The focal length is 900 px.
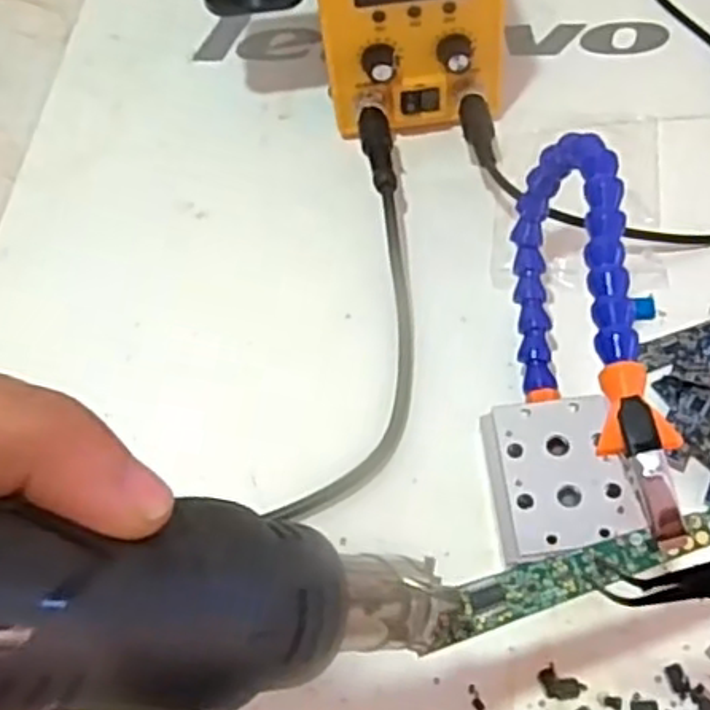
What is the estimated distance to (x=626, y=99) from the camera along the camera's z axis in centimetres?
50.8

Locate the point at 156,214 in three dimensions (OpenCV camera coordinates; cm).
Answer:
(-10.6, -7.7, 49.1)

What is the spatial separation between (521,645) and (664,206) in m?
0.244

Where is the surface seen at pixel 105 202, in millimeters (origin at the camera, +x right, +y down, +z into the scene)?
(-134, -83, 496)

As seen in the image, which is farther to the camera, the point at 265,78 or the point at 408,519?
the point at 265,78

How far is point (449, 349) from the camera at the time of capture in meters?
0.428

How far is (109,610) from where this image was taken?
0.144 m

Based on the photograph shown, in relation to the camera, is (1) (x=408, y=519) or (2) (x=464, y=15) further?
(2) (x=464, y=15)

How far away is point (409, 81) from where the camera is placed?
474 millimetres

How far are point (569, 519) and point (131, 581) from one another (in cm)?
24.1

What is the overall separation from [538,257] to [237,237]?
0.542ft

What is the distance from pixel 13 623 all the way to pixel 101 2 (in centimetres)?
55.1

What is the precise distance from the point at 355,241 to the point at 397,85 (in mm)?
89

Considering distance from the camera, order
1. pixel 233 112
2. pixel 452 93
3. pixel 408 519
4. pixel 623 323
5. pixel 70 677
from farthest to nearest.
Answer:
pixel 233 112
pixel 452 93
pixel 408 519
pixel 623 323
pixel 70 677

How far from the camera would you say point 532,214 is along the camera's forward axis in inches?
15.92

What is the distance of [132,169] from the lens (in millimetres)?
509

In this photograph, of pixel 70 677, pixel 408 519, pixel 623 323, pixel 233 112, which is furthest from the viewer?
pixel 233 112

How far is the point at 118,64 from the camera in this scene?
1.849 ft

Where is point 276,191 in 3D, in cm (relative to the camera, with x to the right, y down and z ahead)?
(-4.3, -9.1, 49.8)

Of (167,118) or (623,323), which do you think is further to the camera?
(167,118)

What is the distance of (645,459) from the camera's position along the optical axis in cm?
27.1

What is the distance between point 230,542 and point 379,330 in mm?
273

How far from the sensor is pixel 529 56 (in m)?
0.532
